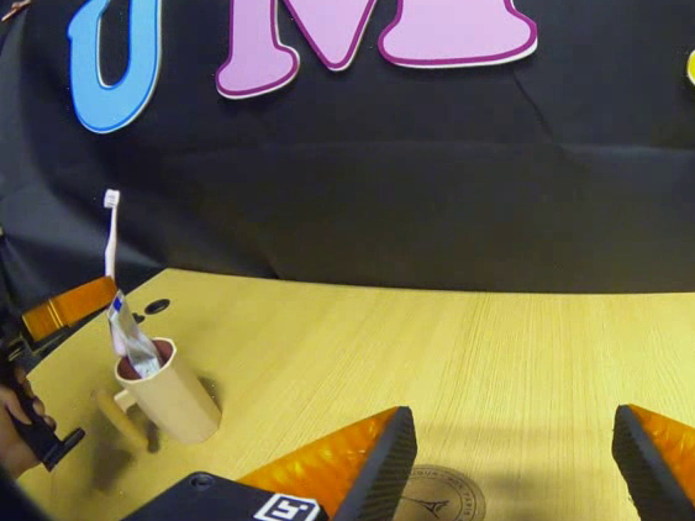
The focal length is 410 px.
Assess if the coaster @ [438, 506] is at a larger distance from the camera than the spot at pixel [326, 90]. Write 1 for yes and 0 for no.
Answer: 0
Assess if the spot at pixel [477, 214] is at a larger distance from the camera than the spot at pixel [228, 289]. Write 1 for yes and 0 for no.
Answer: 0
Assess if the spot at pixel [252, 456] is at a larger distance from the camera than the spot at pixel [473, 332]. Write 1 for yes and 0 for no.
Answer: 0
